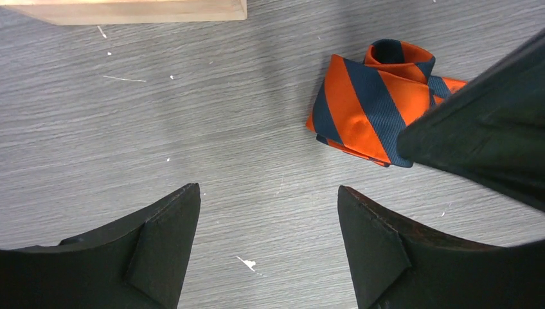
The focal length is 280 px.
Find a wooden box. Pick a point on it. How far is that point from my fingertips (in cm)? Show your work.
Where the fingertips would meet: at (267, 189), depth ≈ 14.9 cm
Wooden box: at (167, 14), depth ≈ 20.6 cm
Ahead = object depth - fingertip depth = 20.6 - 14.9 = 5.7 cm
Right of the fingertips ≈ -7.6 cm
Down from the fingertips ≈ -12.4 cm
Straight-line distance = √(ahead² + right² + down²) = √(5.7² + (-7.6)² + (-12.4)²) = 15.6 cm
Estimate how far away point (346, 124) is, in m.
0.194
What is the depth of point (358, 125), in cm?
18.9
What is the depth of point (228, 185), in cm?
25.7
